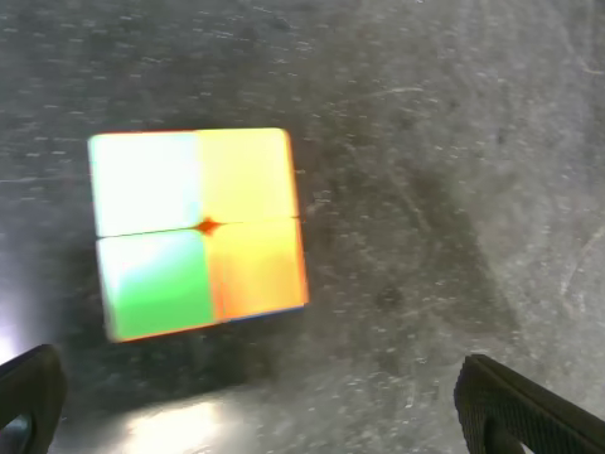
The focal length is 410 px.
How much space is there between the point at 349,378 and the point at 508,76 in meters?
0.17

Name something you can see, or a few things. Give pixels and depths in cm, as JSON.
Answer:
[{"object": "colourful puzzle cube", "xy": [201, 233], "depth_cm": 10.1}]

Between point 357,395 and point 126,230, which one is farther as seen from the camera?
point 357,395

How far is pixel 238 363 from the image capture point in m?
0.15

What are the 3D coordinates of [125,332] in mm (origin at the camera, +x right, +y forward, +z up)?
(-41, 93, -25)

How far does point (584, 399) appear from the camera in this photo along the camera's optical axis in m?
0.23

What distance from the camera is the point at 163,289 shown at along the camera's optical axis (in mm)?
96

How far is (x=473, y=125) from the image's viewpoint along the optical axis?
0.21 m

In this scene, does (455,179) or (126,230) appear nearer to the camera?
(126,230)

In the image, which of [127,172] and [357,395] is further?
[357,395]

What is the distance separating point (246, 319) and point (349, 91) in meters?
0.10

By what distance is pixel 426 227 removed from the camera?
0.19 meters

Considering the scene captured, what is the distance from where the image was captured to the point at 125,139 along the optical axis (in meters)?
0.10

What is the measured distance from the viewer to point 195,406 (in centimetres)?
14.3

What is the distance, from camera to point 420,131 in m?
0.20

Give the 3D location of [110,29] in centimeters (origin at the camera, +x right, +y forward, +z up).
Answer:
(-6.8, 14.0, 7.0)

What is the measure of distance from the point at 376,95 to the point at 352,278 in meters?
0.08

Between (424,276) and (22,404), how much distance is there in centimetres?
15.8
